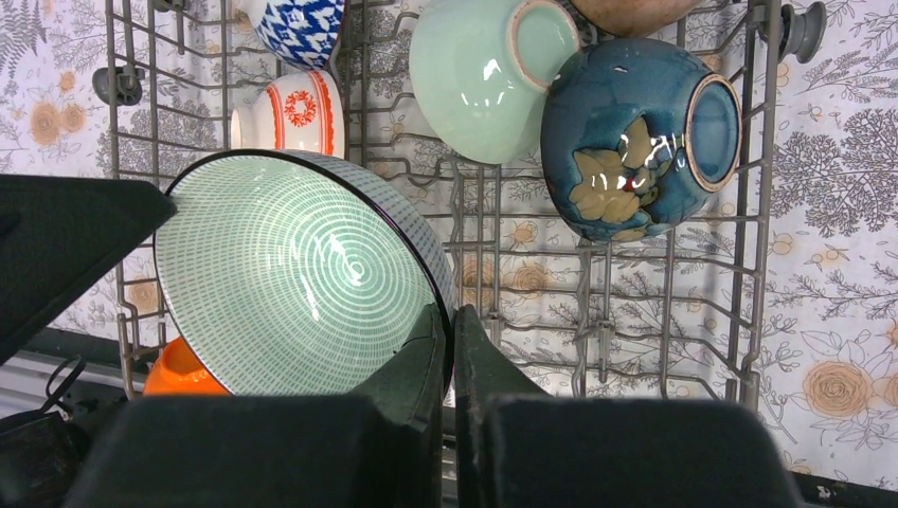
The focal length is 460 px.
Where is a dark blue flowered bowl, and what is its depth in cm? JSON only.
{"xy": [641, 140], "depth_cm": 22.7}
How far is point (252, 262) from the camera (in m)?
0.177
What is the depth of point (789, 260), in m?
0.314
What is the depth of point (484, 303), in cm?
37.4
